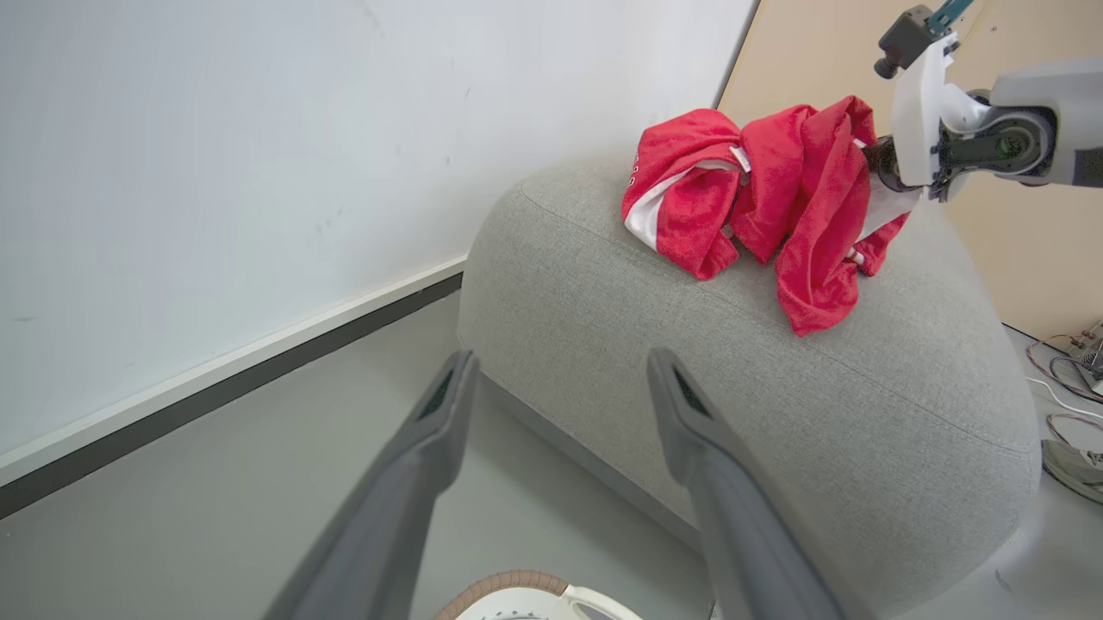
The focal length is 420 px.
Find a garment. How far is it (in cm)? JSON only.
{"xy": [771, 179], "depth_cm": 33.5}
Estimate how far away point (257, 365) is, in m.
0.52
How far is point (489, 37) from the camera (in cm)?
56.7
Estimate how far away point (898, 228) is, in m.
0.36
